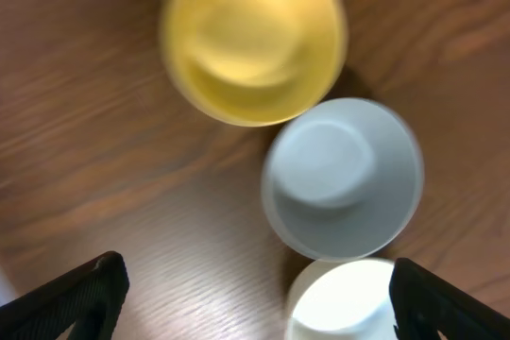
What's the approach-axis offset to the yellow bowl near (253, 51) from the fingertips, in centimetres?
About 19.2 cm.
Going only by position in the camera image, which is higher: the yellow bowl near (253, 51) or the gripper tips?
The yellow bowl near (253, 51).
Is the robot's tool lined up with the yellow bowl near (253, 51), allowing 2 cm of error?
No.
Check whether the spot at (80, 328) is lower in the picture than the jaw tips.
Yes.
